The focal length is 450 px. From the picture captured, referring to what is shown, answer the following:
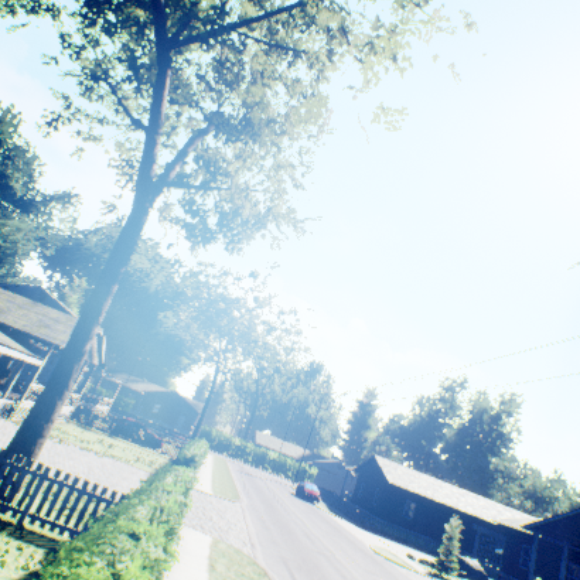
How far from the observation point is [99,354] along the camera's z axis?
3492 cm

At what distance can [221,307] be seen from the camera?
57.4m

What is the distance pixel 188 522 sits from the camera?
17.0 metres

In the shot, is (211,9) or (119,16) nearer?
(211,9)

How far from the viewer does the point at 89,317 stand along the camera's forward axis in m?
12.5

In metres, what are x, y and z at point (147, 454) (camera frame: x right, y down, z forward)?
(-10.06, 11.70, 33.03)

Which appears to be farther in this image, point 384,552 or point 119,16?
point 384,552

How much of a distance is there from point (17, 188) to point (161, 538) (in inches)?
2533

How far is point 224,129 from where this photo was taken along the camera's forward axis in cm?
1954

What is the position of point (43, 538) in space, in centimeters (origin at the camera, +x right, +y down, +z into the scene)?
(-543, 547, 1038)

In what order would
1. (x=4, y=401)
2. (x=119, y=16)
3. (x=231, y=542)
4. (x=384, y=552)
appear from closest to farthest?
(x=119, y=16) → (x=231, y=542) → (x=4, y=401) → (x=384, y=552)

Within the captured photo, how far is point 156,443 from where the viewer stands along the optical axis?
36974 mm

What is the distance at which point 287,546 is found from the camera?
19.6 meters

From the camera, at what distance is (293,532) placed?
78.2 feet

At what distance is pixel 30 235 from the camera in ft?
197

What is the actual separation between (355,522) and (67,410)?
2695 cm

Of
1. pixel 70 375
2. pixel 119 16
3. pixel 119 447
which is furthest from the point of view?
pixel 119 447

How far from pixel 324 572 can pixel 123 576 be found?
15.2 metres

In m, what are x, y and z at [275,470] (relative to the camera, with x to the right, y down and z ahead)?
(-2.24, 29.17, 74.52)

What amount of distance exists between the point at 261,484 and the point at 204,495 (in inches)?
874

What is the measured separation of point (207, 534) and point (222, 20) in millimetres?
16056

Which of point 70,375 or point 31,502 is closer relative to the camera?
point 31,502

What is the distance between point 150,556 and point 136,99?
2316 cm
